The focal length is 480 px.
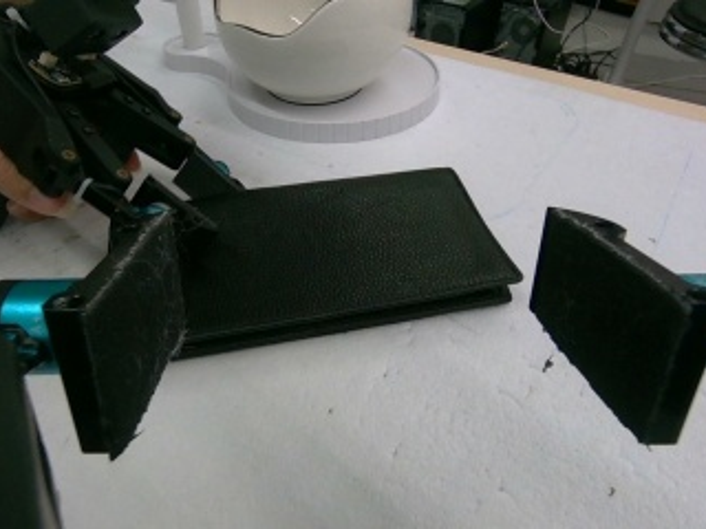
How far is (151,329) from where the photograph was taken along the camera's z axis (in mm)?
87

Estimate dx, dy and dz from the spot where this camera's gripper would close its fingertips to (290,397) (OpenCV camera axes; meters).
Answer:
(-0.027, 0.047, 0.079)

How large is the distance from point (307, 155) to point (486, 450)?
0.213 meters

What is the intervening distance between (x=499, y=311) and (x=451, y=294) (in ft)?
0.099

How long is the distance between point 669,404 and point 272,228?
0.186 meters

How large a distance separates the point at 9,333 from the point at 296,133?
0.275 metres

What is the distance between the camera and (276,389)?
0.194 meters

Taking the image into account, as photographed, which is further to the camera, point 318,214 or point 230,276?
point 318,214

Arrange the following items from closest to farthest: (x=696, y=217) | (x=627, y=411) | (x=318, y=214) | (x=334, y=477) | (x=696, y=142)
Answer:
(x=627, y=411) < (x=334, y=477) < (x=318, y=214) < (x=696, y=217) < (x=696, y=142)

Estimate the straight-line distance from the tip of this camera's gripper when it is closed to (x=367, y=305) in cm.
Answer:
9.2

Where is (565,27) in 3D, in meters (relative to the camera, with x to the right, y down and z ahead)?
(0.716, -0.801, 1.657)

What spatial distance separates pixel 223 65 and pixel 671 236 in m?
0.342

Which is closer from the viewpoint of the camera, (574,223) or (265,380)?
(574,223)

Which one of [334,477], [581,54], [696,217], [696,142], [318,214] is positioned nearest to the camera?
[334,477]

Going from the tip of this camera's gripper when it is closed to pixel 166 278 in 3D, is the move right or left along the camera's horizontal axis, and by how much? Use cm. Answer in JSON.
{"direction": "left", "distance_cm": 3.9}

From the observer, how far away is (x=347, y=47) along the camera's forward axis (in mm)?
293

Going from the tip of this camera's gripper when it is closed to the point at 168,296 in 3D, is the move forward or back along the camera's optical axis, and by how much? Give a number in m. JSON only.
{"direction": "back", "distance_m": 0.017}

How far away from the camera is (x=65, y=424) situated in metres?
0.181

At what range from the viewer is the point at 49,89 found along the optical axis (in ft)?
0.649

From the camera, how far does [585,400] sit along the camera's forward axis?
7.64 inches

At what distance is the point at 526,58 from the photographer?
157.9cm

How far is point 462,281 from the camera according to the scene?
0.213m

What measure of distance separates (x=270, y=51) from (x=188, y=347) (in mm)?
191

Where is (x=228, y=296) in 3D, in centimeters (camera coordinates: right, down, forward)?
(-5.4, 1.4, 20.6)

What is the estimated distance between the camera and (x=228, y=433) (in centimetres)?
18.0

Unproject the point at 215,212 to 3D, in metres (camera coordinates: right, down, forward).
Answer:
(-0.072, -0.027, 0.246)

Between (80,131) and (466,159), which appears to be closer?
(80,131)
